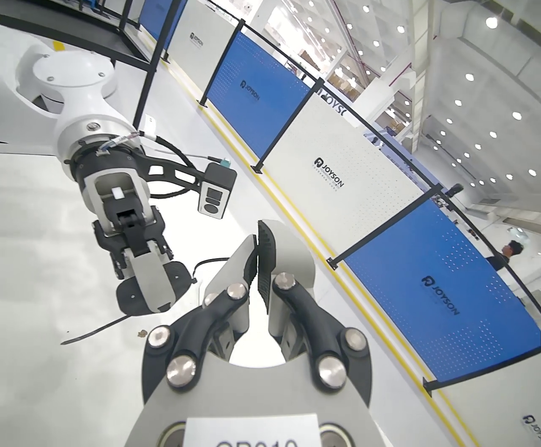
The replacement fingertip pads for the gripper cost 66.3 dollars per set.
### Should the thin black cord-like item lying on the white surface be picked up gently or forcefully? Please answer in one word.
Gently

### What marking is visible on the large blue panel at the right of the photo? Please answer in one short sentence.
It bears a dark logo with the word JOYSON.

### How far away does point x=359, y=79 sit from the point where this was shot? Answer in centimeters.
602.9

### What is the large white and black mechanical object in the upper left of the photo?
A robotic arm with a gripper

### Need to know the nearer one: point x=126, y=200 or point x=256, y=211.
point x=126, y=200

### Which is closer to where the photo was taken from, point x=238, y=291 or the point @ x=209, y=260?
point x=238, y=291

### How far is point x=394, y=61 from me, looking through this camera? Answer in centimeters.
493.9

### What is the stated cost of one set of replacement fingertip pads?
66.3 dollars

